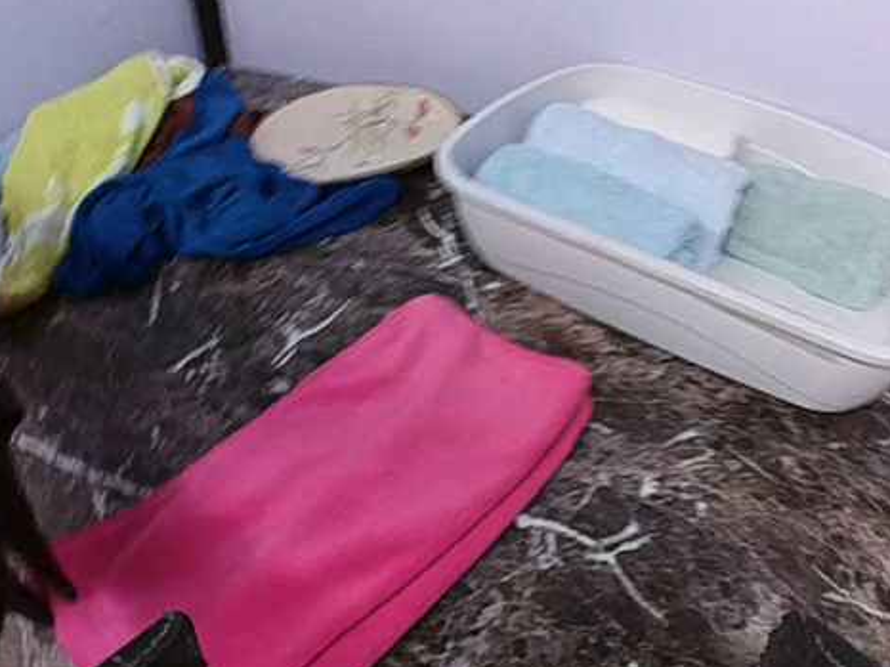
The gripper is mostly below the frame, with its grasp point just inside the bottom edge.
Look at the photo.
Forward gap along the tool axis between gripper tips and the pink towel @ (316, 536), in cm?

It's 16.2 cm.

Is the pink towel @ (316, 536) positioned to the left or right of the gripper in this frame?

Left for the pink towel @ (316, 536).

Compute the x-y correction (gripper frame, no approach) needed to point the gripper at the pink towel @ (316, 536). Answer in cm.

Move 8.1 cm left and 13.0 cm down.

